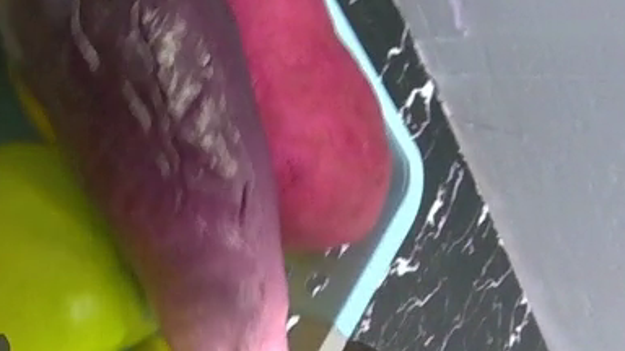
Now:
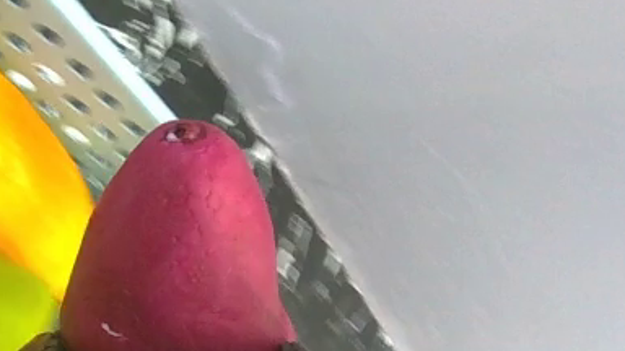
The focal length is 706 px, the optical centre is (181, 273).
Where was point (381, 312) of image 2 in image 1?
[524, 272]
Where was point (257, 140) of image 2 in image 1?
[424, 76]
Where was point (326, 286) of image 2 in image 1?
[471, 238]
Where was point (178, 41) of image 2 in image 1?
out of view
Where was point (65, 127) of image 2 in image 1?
hidden
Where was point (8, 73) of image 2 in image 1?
out of view
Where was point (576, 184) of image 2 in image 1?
out of view
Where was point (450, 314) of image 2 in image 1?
[606, 278]
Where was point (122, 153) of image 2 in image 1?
hidden
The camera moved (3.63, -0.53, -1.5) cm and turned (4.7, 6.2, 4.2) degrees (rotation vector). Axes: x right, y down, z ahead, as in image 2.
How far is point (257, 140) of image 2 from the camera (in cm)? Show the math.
In image 1: (424, 76)
Lens distortion: small
Without the rotation = (424, 76) rotated by (-4.7, -6.2, -4.2) degrees = (325, 128)
Disparity in x = 325 - 257 = 68 px
Pixels from centre = 325 - 181 = 144 px
Depth = (focal length * move right - pixels from centre * move ahead) / disparity = (706 * 3.63 - 144 * (-1.5)) / 68 = (2562.78 - (-216)) / 68 = 2778.78 / 68 = 40.9 cm
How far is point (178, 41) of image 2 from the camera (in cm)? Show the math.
In image 1: out of view, so can't triangulate
Depth: about 34.9 cm
